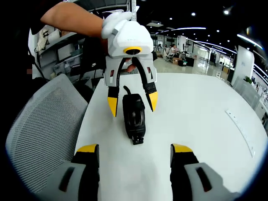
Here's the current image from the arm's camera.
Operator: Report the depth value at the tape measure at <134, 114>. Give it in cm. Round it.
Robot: 18 centimetres
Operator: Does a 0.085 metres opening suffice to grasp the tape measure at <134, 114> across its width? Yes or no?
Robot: yes
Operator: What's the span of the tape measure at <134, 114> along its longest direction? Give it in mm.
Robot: 112 millimetres
